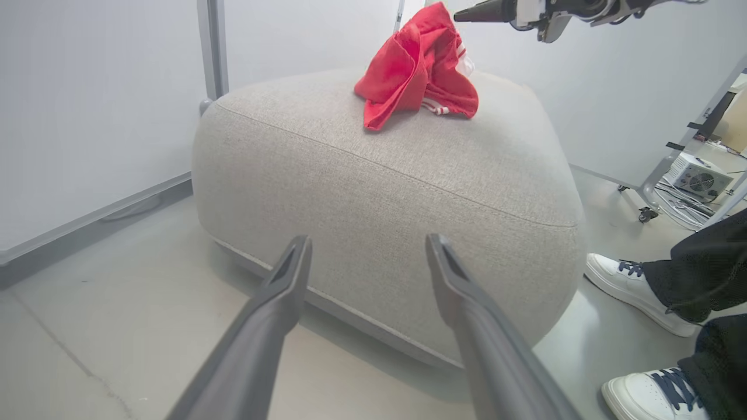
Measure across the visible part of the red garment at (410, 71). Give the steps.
Actual size ~ 14.5 cm
Opposite edges: (354, 88), (458, 58)
Size in the image = sqrt((458 - 354)**2 + (88 - 58)**2) = 108 px
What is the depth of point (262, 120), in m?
0.37
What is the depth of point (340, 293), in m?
0.40
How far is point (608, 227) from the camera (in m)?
1.05
